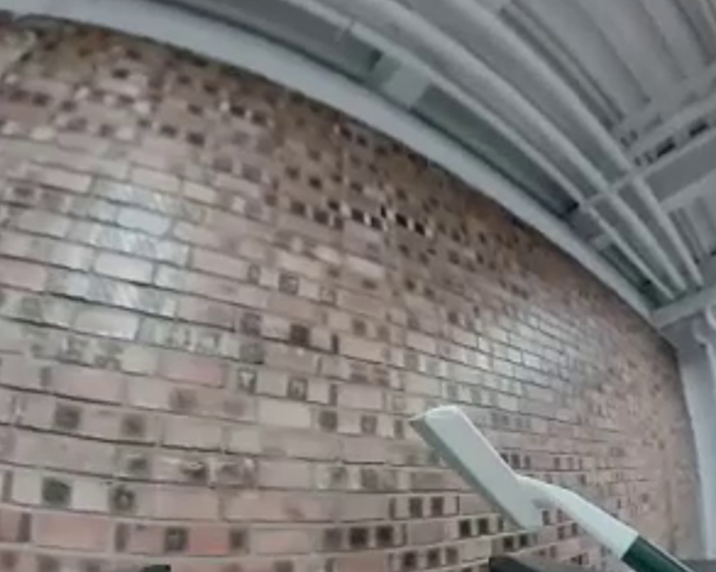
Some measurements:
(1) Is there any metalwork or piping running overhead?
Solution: Yes, pale beams and pipes run along the ceiling.
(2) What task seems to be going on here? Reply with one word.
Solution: Cleaning
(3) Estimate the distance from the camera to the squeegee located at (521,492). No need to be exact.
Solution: 9 inches
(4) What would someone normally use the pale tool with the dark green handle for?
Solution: It looks like a squeegee or brush, normally used for cleaning surfaces.
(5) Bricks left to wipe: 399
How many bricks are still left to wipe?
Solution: 399 bricks
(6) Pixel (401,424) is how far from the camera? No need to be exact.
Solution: 33 inches
